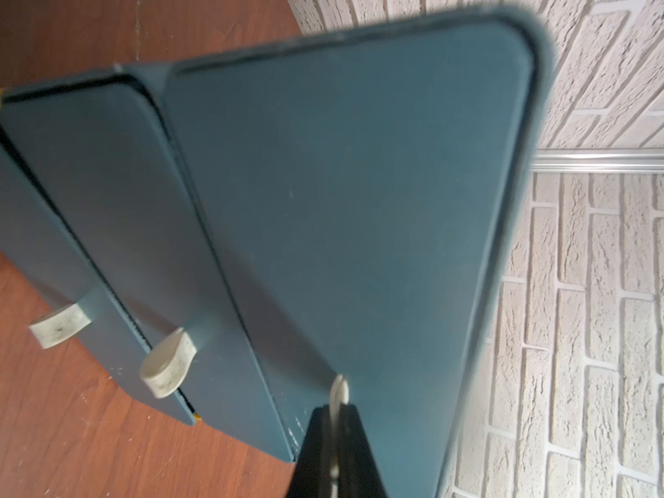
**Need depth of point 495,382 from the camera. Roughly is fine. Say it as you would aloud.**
Fifty-two centimetres

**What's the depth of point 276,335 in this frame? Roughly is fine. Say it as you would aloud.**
Ten centimetres

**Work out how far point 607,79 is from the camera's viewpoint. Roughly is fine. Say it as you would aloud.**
Forty-one centimetres

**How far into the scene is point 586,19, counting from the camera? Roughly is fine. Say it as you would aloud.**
Thirty-five centimetres

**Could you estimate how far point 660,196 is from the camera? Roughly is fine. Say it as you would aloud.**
Fifty-one centimetres

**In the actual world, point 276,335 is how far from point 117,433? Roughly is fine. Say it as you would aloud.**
Twenty-one centimetres

